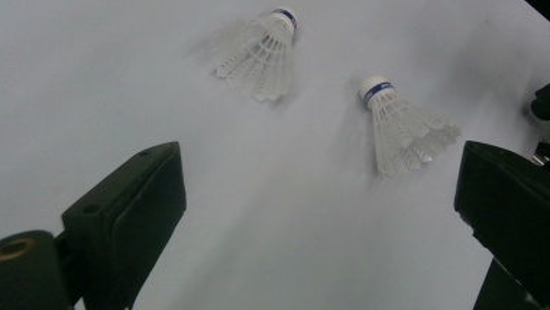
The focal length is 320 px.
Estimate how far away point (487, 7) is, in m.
0.36
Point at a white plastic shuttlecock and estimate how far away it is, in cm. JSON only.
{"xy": [414, 133], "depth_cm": 20.8}
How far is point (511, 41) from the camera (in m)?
0.35
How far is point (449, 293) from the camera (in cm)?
22.8
